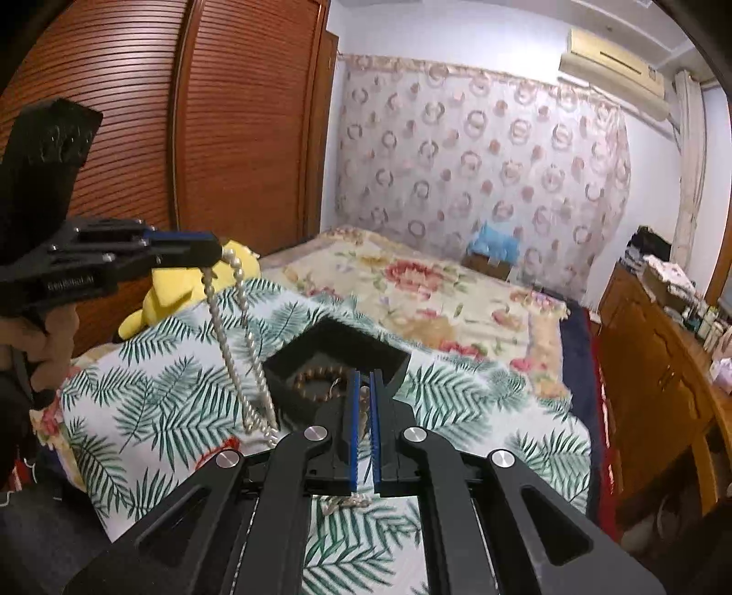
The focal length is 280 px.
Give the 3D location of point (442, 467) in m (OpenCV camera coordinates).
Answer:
(0.021, 0.042, 0.065)

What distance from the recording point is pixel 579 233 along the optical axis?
1521mm

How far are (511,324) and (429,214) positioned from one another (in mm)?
1306

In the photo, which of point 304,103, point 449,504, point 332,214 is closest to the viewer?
point 449,504

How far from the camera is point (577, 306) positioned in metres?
1.181

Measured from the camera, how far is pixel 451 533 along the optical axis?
4.3 cm

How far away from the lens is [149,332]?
382 millimetres

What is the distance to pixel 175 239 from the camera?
131 millimetres

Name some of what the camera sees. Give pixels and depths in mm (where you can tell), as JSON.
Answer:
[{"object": "pearl necklace", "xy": [228, 359]}, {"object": "black jewelry box", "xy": [339, 362], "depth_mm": 384}, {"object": "brown bead bracelet", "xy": [320, 378]}, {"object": "pearl strand", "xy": [364, 412]}]

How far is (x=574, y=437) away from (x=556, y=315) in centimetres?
104.2

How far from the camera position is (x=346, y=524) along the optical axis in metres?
0.204

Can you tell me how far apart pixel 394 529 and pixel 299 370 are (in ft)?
0.753

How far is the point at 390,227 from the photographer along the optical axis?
2258 mm

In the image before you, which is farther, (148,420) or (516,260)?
(516,260)

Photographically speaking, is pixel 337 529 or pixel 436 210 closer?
pixel 337 529

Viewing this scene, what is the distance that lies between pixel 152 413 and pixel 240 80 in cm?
113.3

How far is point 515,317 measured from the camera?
1069 mm

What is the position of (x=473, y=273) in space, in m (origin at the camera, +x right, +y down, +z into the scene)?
(0.553, -0.178, 1.351)
